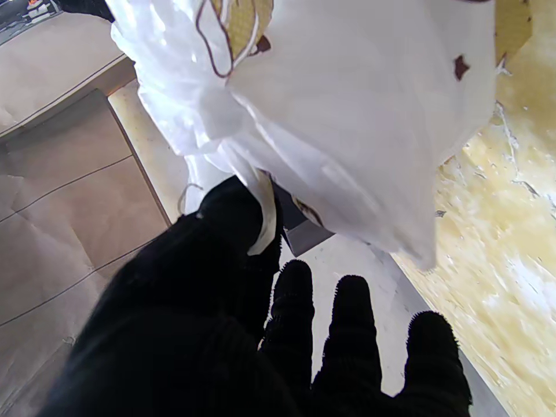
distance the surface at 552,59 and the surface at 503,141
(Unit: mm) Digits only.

62

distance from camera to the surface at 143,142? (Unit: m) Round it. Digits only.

0.74

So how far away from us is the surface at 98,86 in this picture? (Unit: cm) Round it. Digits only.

80

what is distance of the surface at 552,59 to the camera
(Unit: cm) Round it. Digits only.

16

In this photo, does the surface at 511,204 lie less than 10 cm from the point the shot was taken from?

no

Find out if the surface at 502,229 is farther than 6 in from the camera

yes

